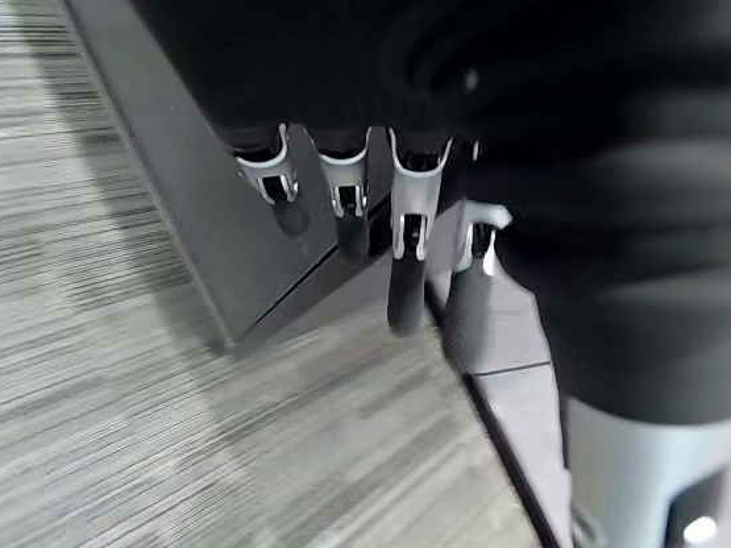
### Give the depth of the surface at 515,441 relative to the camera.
78.4 cm

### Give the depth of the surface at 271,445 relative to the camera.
64.2 cm

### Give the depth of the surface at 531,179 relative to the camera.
6.1 cm

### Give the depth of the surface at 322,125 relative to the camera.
8.8 cm

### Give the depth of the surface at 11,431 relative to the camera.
50.5 cm

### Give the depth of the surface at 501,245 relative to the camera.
7.5 cm

